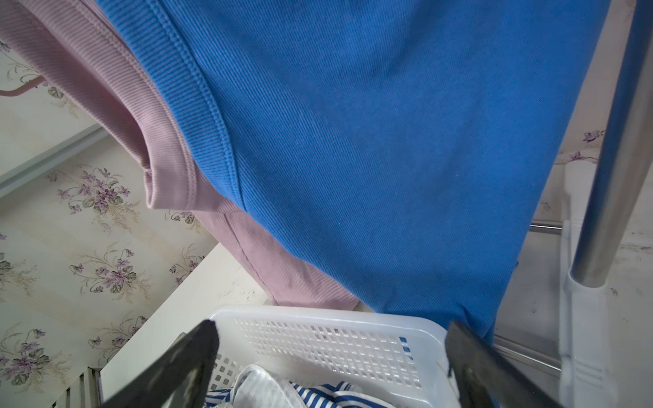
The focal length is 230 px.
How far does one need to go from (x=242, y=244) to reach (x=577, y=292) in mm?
335

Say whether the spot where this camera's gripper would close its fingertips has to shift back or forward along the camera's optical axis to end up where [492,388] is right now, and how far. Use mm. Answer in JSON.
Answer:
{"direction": "back", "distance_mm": 25}

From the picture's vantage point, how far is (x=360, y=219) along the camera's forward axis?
0.190 meters

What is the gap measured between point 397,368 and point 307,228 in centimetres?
18.4

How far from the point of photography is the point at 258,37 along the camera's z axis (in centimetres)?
12.6

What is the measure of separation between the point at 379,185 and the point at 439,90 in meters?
0.084

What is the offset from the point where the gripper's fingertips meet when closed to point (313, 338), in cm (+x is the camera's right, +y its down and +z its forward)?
(-1.9, 10.2, 18.0)

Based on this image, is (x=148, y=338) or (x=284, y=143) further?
(x=148, y=338)

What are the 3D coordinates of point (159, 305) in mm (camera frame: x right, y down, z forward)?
(-502, 285, 676)

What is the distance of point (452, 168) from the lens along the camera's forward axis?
202 millimetres

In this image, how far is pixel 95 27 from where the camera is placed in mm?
120

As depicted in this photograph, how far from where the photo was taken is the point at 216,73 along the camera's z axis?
118 mm

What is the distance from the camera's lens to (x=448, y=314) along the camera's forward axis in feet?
0.759

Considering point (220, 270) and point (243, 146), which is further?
point (220, 270)

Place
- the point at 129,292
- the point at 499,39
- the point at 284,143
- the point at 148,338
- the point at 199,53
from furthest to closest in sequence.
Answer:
the point at 129,292 → the point at 148,338 → the point at 499,39 → the point at 284,143 → the point at 199,53

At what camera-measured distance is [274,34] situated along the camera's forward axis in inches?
5.11

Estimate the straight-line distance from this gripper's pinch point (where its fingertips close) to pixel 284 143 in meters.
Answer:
0.103

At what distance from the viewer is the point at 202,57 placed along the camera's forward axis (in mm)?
114

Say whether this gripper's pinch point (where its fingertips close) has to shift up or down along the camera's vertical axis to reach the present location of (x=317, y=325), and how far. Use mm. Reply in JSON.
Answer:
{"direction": "down", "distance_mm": 80}

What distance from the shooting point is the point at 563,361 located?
20.1cm

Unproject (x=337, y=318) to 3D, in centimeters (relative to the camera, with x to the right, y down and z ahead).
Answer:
(1.0, 11.5, 24.2)

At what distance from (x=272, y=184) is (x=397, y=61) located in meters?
0.118

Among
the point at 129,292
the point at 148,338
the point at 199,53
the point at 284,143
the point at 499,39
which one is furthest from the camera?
the point at 129,292

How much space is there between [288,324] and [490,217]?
247 millimetres

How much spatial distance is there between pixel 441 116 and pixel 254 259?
0.219 meters

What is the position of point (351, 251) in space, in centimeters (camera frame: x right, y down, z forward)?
(2.0, 3.9, 19.6)

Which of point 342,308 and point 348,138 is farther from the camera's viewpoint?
point 342,308
